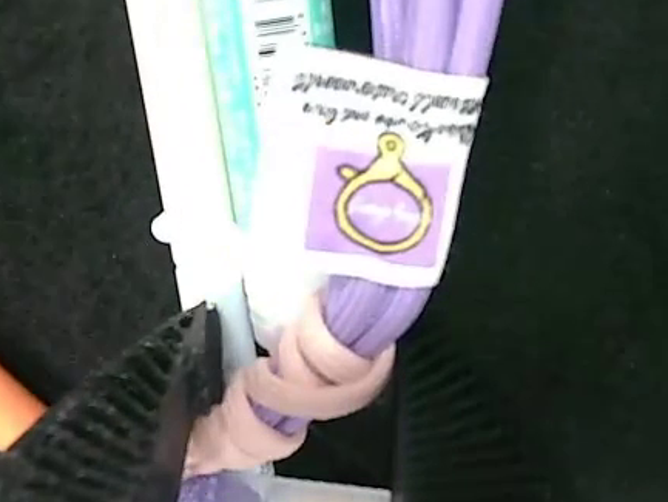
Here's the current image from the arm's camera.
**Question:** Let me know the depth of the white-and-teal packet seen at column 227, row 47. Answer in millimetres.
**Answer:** 104

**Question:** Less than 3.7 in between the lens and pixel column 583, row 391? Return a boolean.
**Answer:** false

